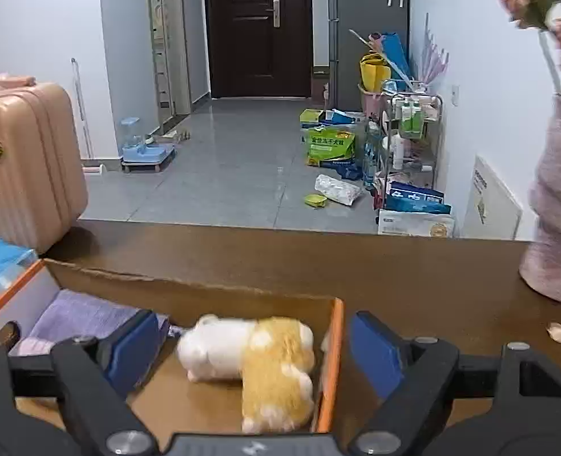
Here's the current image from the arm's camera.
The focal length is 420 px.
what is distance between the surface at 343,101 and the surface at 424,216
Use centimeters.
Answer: 155.5 centimeters
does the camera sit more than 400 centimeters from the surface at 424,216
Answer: No
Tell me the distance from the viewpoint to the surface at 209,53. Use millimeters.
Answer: 4466 millimeters
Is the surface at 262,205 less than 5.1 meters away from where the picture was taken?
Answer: Yes
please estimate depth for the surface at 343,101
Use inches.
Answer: 116.1 inches
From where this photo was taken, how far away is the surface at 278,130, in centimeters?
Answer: 357.1 centimeters
